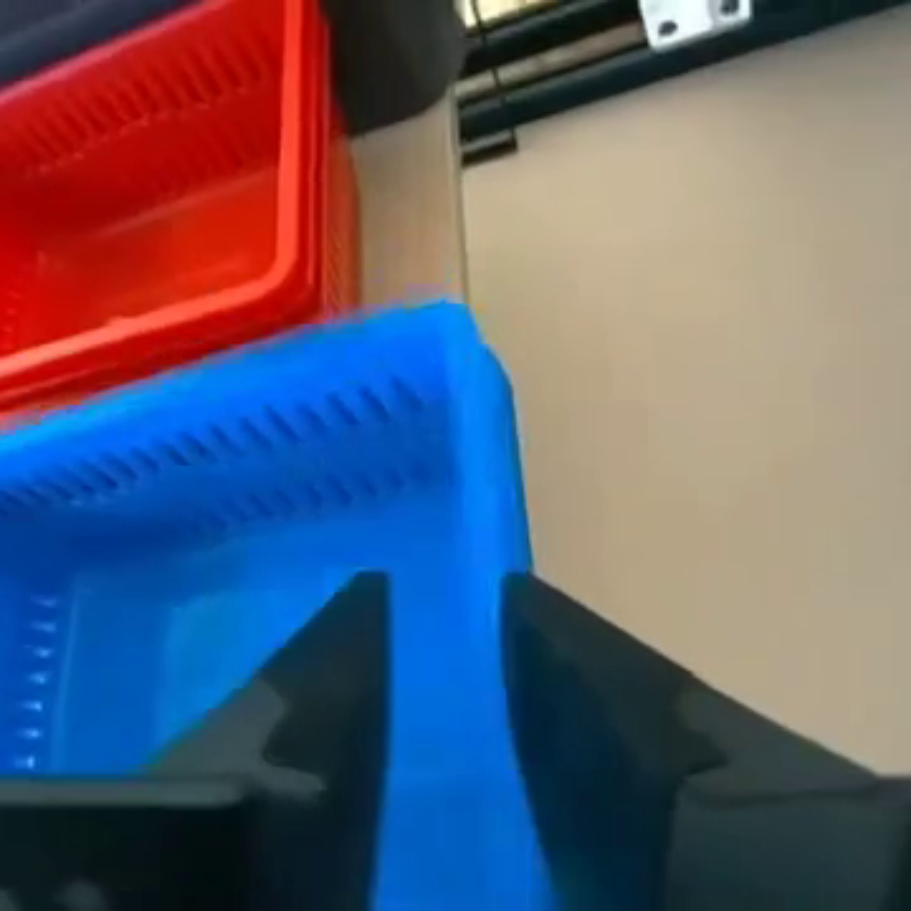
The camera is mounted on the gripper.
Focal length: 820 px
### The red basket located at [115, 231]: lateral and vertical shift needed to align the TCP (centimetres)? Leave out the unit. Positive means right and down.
(-10.4, -3.3)

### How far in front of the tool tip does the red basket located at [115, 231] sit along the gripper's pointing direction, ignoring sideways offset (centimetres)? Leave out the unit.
21.0

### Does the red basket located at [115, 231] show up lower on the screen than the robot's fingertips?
no

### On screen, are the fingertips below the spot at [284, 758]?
no

